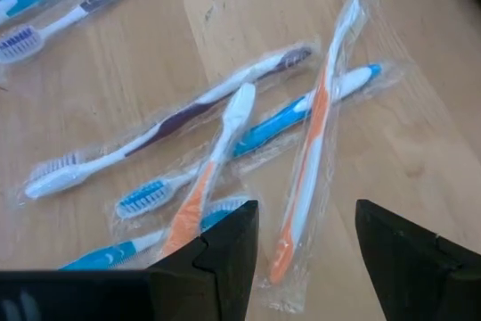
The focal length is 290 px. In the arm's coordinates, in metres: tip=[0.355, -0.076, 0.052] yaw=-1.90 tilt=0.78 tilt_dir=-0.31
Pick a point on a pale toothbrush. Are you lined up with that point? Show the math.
Pale toothbrush: pixel (64, 172)
Spot straight below the gripper: (300, 234)
Error right in the image ≈ -0.133 m
Error up in the image ≈ 0.033 m
Image right, in the arm's axes = (cos(yaw), sin(yaw)) = (cos(-1.90), sin(-1.90)) = (-0.323, -0.946)
Image up, in the arm's axes = (-sin(yaw), cos(yaw)) = (0.946, -0.323)
Move = error right × image right + error up × image up = -0.133 × (-0.323, -0.946) + 0.033 × (0.946, -0.323) = (0.074, 0.115) m
New position = tip + move = (0.355, -0.076) + (0.074, 0.115) = (0.429, 0.039) m
Distance to move = √(0.074² + 0.115²) = 0.137 m
Lined up (within 0.02 m)? 0.137 ≥ 0.02, so no
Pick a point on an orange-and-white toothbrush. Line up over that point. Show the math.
Orange-and-white toothbrush: pixel (184, 227)
Spot straight below the gripper: (300, 234)
Error right in the image ≈ -0.057 m
Error up in the image ≈ 0.001 m
Image right, in the arm's axes = (cos(yaw), sin(yaw)) = (cos(-1.90), sin(-1.90)) = (-0.323, -0.946)
Image up, in the arm's axes = (-sin(yaw), cos(yaw)) = (0.946, -0.323)
Move = error right × image right + error up × image up = -0.057 × (-0.323, -0.946) + 0.001 × (0.946, -0.323) = (0.019, 0.054) m
New position = tip + move = (0.355, -0.076) + (0.019, 0.054) = (0.374, -0.022) m
Distance to move = √(0.019² + 0.054²) = 0.057 m
Already lined up (within 0.02 m)? 0.057 ≥ 0.02, so no
